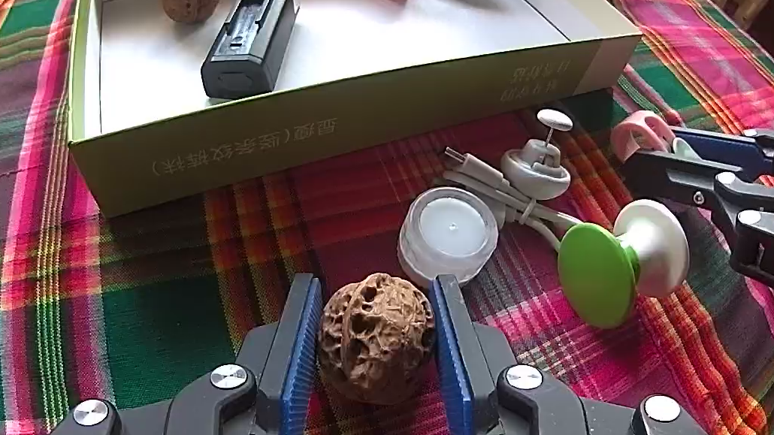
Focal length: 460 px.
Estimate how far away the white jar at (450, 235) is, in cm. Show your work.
Physical size ≈ 2.9 cm
Endpoints: (398, 242), (497, 229)
Size in the image = sqrt((497 - 398)^2 + (242 - 229)^2) = 100 px
Distance = focal length * physical size / size in the image = 460 * 2.9 / 100 = 13.3 cm
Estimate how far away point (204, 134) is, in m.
0.125
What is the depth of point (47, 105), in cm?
16.1
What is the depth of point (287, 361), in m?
0.082
